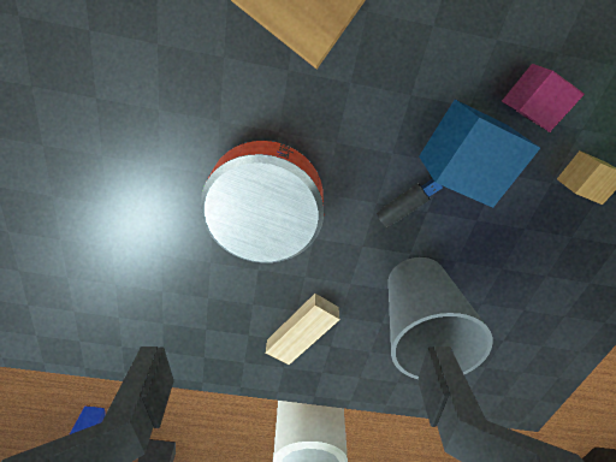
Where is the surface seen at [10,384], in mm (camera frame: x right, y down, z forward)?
(-1077, 555, 1389)

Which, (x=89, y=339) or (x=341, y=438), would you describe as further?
(x=341, y=438)

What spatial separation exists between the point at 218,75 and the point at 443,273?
0.718 feet

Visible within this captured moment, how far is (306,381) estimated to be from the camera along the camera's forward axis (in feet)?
1.344

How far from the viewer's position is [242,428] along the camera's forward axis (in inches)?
60.09

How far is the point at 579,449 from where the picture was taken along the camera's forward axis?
158.4 centimetres

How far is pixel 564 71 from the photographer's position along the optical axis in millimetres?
243

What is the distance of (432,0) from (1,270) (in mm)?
392

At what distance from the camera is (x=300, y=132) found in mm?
266

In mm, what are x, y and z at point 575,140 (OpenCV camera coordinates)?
(186, -63, 267)

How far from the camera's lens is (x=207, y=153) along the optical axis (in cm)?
27.4

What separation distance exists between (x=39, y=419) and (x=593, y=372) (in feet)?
6.766

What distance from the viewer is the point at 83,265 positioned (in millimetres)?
329

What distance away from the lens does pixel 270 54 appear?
9.43 inches

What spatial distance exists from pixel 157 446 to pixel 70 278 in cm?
152.0

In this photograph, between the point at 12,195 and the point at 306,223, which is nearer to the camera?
the point at 306,223

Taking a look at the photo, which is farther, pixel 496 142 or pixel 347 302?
pixel 347 302
